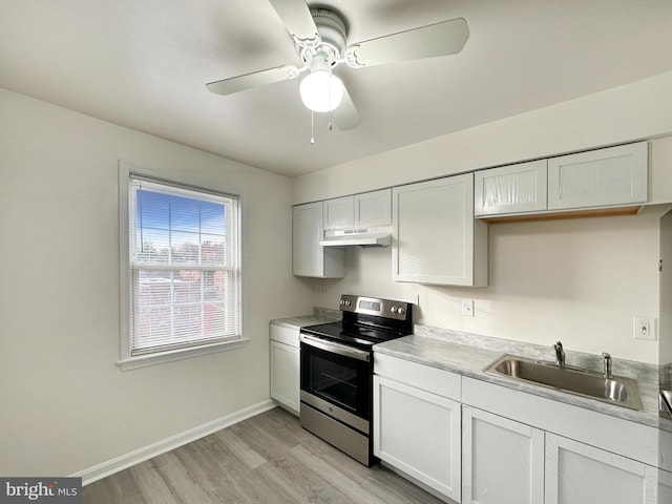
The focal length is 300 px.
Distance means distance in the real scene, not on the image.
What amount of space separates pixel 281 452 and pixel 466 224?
2.27m

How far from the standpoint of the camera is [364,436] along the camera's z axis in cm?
225

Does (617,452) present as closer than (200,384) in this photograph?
Yes

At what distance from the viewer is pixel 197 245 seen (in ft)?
8.69

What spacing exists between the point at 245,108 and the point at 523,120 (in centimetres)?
173

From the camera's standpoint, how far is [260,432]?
8.89 ft

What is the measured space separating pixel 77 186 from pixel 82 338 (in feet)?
3.34

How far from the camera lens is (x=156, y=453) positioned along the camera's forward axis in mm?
2355

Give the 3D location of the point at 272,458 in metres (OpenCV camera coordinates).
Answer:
(-0.49, 1.60, 2.34)

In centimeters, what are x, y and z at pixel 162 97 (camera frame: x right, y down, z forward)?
(-102, -91, 178)

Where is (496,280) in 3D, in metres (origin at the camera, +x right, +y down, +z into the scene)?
(1.18, 0.21, 2.24)

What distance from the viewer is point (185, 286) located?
8.43 feet

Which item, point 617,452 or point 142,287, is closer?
point 617,452

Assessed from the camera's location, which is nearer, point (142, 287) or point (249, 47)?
point (249, 47)

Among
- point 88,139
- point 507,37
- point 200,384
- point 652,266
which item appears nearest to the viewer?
point 507,37

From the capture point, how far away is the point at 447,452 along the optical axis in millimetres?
1864

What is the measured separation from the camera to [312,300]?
11.9 feet

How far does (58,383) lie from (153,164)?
163cm

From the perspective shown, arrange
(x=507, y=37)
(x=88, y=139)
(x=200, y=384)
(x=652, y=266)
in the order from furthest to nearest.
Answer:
(x=200, y=384) > (x=88, y=139) > (x=652, y=266) > (x=507, y=37)

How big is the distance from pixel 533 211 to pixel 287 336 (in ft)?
7.59

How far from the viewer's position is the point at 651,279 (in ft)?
5.48

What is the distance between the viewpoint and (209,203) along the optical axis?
2.73 metres

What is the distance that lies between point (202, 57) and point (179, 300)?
186 centimetres
